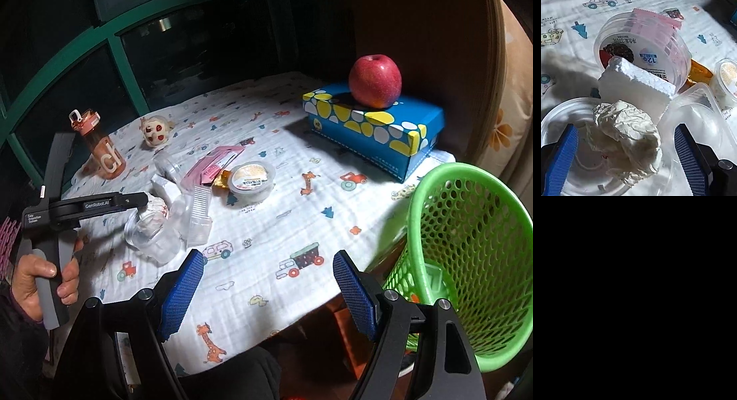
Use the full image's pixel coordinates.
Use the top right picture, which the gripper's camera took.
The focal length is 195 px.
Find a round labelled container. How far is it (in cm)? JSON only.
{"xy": [641, 46], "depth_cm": 15.4}
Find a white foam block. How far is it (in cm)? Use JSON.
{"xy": [631, 84], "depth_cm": 15.1}
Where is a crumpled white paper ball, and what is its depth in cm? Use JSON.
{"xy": [628, 141], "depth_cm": 12.1}
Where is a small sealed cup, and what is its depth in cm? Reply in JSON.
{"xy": [732, 81], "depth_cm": 21.9}
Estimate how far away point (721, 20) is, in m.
0.342
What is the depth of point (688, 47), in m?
0.275
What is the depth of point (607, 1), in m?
0.290
